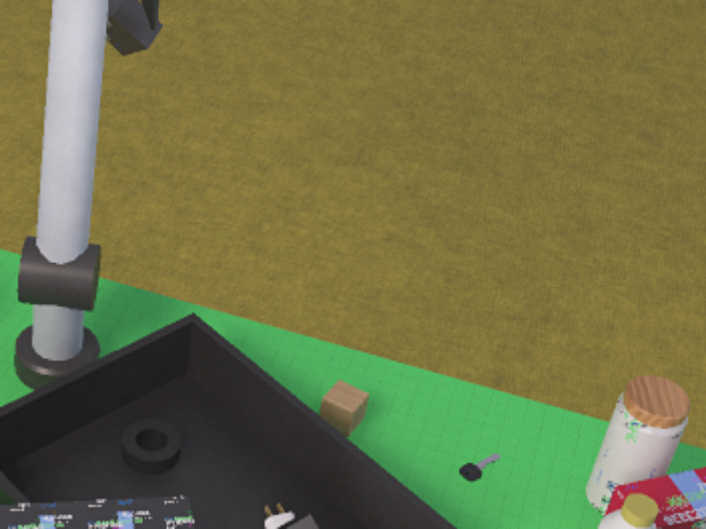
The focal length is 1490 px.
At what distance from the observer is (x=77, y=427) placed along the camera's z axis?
1476 millimetres

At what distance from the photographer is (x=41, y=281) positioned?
1.435 metres

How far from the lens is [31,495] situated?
139.9cm

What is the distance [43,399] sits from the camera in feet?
4.626
